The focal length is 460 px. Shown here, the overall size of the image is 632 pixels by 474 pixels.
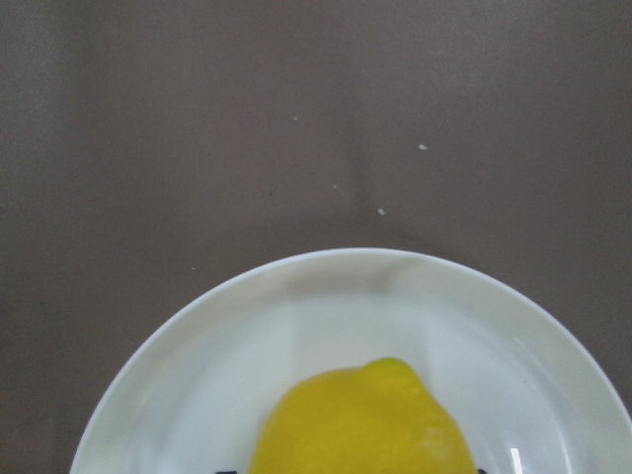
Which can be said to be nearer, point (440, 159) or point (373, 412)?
point (373, 412)

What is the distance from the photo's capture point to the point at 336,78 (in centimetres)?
16.5

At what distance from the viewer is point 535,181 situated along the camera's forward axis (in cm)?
16.6

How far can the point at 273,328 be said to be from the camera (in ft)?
0.516

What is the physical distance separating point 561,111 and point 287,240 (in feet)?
0.362

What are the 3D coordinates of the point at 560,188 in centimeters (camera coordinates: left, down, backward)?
(-8.8, -1.9, -16.6)

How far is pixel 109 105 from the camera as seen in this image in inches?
6.41

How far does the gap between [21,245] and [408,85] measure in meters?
0.148

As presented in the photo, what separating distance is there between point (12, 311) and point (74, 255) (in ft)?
0.095

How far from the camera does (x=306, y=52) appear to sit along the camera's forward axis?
0.165 meters

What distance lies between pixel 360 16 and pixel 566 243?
0.111 metres

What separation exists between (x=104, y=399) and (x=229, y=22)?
133 millimetres

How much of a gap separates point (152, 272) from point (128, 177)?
35mm

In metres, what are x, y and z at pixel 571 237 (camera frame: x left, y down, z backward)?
(-0.092, -0.001, -0.166)

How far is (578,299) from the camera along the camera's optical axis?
165 mm

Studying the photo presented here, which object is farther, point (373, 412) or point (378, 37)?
point (378, 37)

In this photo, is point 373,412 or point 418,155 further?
point 418,155

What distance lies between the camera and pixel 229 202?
163 mm

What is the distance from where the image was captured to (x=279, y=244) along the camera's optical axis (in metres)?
0.163

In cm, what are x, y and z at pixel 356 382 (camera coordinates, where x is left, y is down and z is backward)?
(-1.3, 4.7, -15.1)

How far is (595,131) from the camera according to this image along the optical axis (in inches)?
6.60
